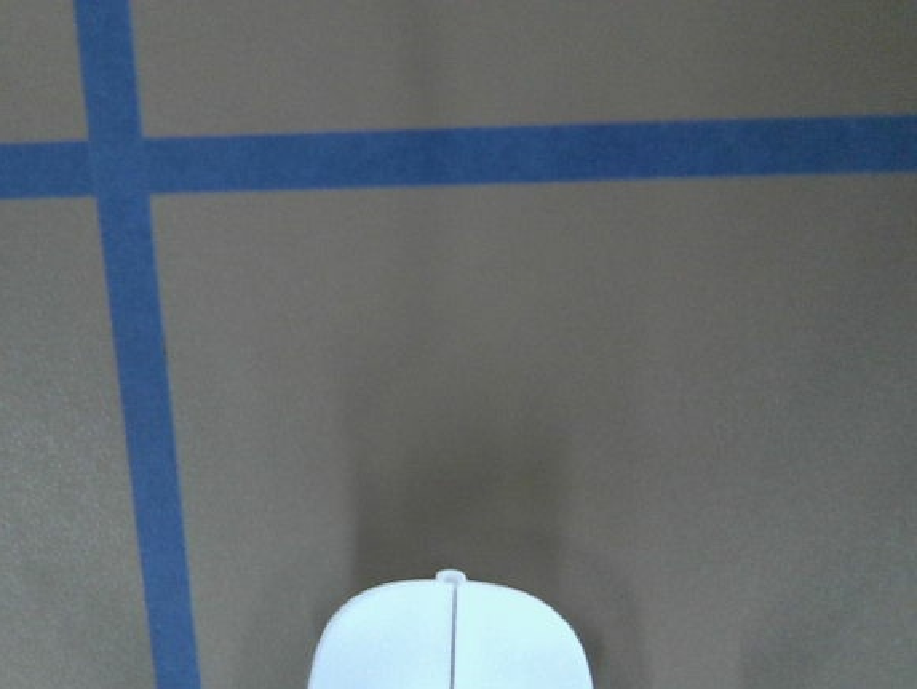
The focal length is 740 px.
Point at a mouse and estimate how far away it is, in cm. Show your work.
Position in the image: (446, 670)
Edge pixels: (312, 668), (588, 668)
Span in pixels = 588 − 312 = 276 px
True span ≈ 5.0 cm
Distance from the camera = focal length × true span / span in pixels = 740 × 5.0 / 276 = 13.4 cm
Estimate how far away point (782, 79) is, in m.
0.134
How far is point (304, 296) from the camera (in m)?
0.147
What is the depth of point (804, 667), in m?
0.163
